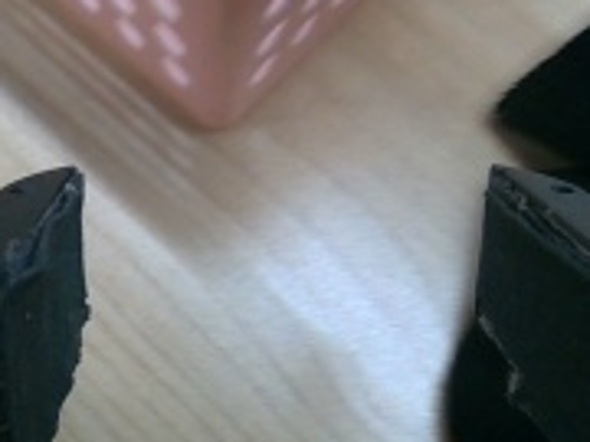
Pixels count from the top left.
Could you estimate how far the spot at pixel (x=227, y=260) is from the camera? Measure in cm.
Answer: 17.6
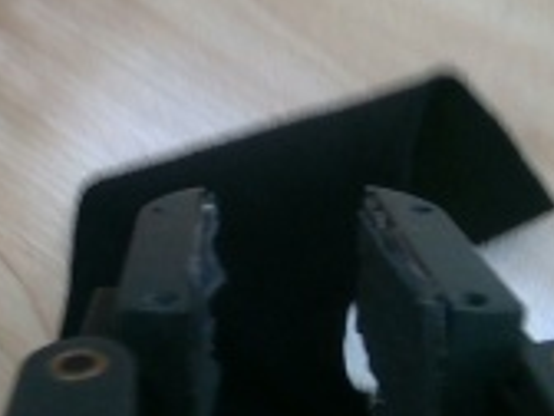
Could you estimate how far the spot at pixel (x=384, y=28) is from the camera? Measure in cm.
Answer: 19.4
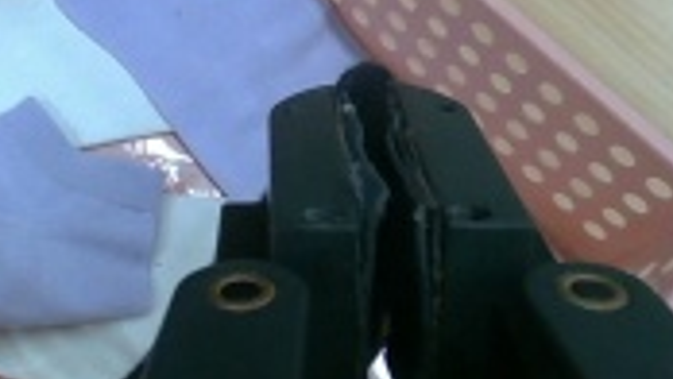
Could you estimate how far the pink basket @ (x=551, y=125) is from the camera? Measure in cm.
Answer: 29.2
